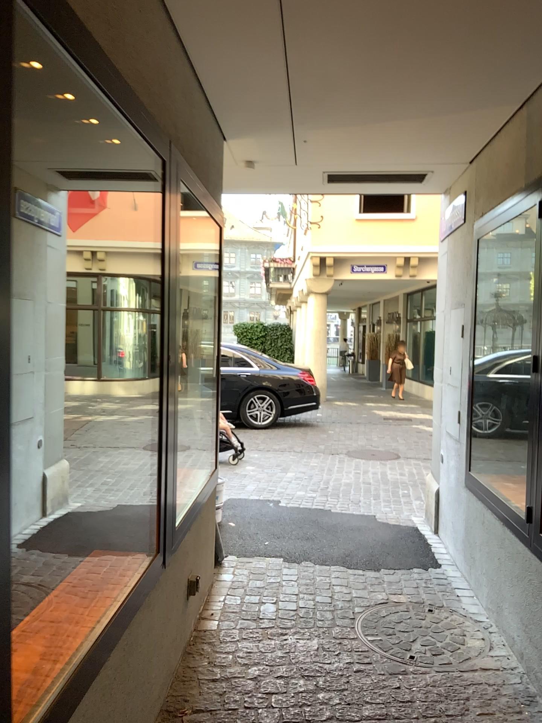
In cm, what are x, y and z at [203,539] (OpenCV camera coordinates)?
(-37, 96, 324)

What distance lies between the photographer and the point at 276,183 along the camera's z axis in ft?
14.1

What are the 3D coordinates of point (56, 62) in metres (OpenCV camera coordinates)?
(-0.55, -0.76, 1.54)

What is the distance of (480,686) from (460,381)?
217 centimetres

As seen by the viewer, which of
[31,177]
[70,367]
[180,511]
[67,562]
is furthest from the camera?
[180,511]

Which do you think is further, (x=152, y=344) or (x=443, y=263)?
(x=443, y=263)

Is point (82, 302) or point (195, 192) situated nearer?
point (82, 302)

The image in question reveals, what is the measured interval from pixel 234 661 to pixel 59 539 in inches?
48.0

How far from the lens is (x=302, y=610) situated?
3.26 metres

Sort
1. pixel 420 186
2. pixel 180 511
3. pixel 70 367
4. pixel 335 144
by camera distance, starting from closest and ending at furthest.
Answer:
pixel 70 367 < pixel 180 511 < pixel 335 144 < pixel 420 186

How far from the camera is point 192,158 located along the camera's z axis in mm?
2693

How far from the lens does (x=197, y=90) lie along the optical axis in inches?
107

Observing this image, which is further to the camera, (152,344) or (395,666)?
(395,666)

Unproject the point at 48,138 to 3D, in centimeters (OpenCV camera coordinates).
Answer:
(-70, -69, 187)

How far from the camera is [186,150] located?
259cm

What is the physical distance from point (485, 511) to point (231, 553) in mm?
1712

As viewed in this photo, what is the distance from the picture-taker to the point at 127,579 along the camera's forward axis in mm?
1994

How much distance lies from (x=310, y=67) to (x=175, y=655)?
2.58m

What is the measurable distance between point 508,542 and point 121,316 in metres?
2.13

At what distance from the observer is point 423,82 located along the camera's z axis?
2.63m

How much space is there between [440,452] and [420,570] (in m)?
0.86

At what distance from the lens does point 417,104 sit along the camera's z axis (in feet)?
9.48

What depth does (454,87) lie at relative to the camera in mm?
2691
